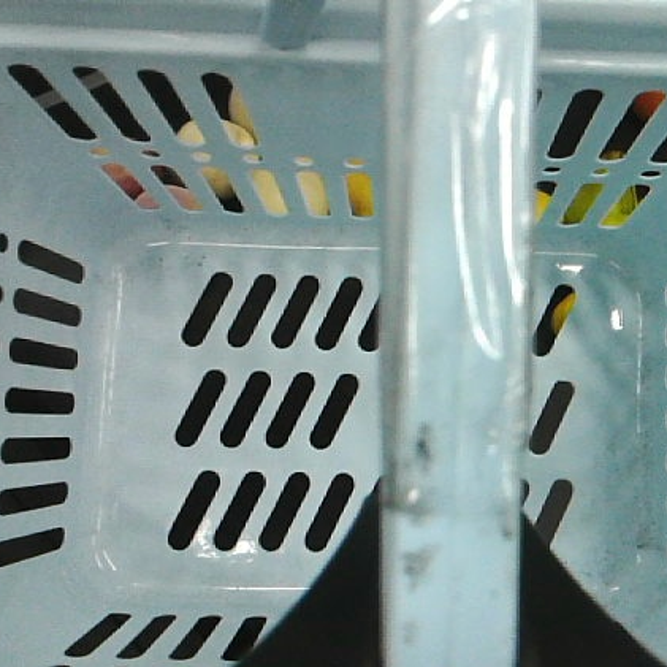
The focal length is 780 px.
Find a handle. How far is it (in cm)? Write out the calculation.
Pixel: (449, 238)
Edges: (382, 379), (524, 380)
Size in pixels = sqrt((524 - 382)^2 + (380 - 379)^2) = 142 px
True size: about 1.5 cm
Distance = focal length * true size / size in pixels = 780 * 1.5 / 142 = 8.2 cm
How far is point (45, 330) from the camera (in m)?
0.29
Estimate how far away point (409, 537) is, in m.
0.08
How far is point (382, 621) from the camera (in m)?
0.08
